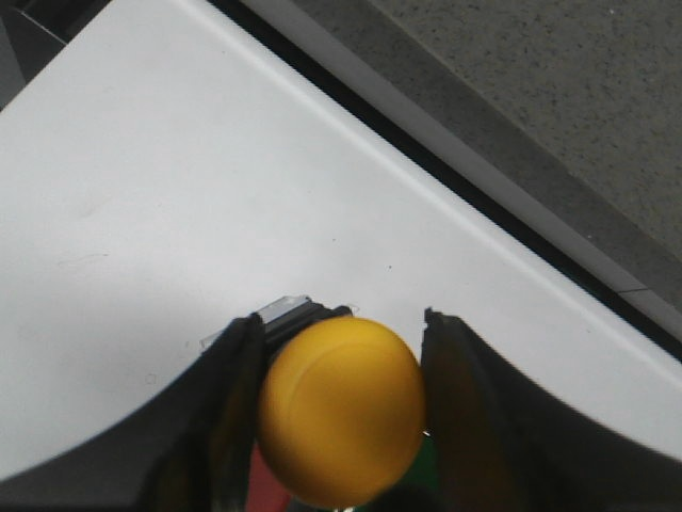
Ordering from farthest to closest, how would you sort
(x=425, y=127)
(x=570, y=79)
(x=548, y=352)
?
(x=548, y=352) → (x=425, y=127) → (x=570, y=79)

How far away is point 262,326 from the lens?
0.121m

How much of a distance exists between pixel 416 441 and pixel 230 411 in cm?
4.2

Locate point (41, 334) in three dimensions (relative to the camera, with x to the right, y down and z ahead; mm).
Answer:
(-155, 52, 272)

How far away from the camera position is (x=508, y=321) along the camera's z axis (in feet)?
1.243

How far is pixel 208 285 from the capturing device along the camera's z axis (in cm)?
30.7

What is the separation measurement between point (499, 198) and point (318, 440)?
30.5 cm

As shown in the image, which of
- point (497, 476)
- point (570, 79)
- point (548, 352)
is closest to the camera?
point (497, 476)

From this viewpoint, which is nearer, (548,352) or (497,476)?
(497,476)

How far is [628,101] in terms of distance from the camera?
32.9cm

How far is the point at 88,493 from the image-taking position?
59 mm

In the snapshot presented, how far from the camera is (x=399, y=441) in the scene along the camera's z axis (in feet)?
0.352

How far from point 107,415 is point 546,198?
0.932ft

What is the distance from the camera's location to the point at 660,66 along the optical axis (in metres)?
0.348

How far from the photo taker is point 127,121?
1.013ft

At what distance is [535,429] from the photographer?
0.074 meters

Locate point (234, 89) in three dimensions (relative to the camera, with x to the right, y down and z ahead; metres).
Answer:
(-0.069, -0.092, 0.337)

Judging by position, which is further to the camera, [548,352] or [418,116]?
[548,352]

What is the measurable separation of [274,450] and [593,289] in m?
0.372

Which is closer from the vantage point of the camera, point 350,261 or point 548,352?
point 350,261

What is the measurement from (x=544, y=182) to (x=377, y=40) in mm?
132

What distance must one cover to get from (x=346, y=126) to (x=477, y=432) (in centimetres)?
29.6

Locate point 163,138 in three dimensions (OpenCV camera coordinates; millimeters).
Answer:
(-107, -57, 315)
